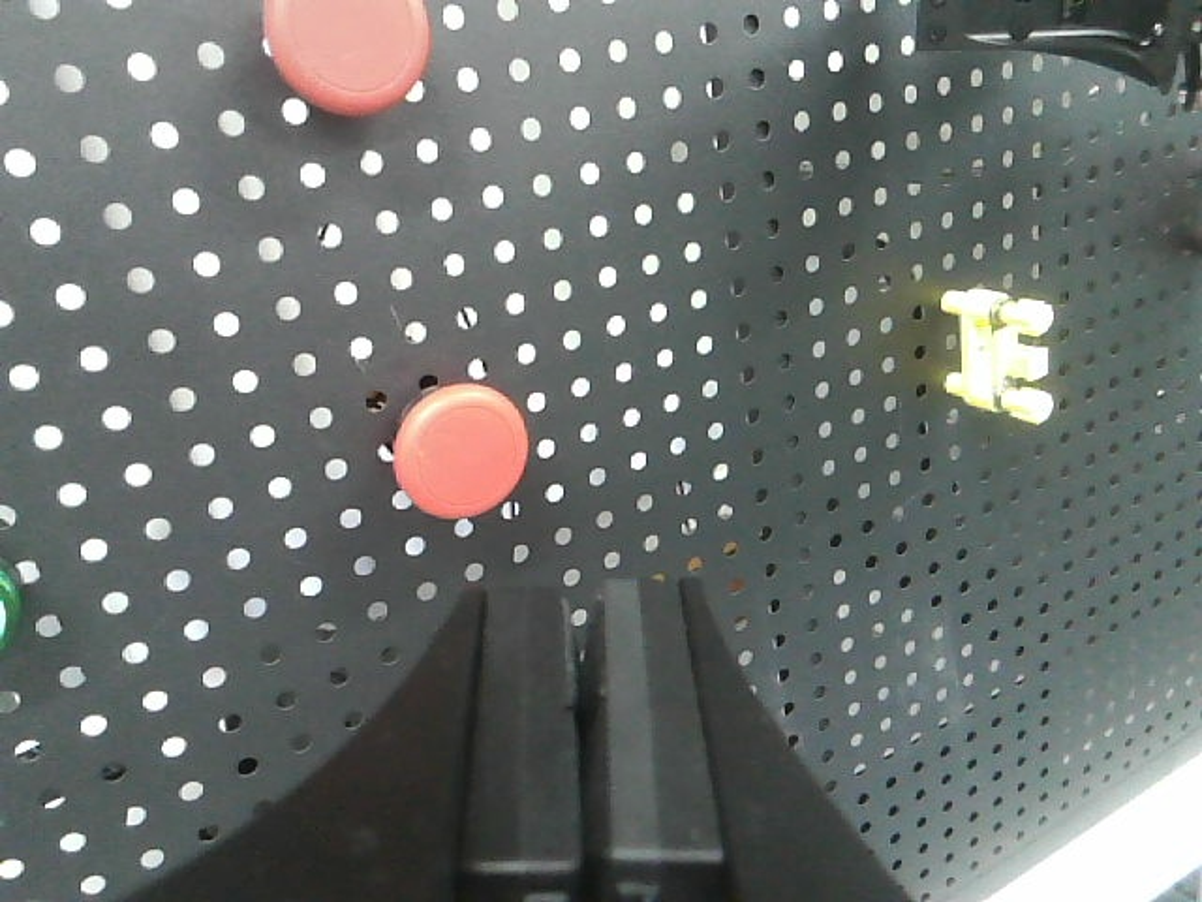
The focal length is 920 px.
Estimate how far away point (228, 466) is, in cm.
24.6
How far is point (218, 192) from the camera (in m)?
0.228
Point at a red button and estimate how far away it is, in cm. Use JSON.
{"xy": [352, 57], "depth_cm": 21.5}
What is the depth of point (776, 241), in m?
0.309
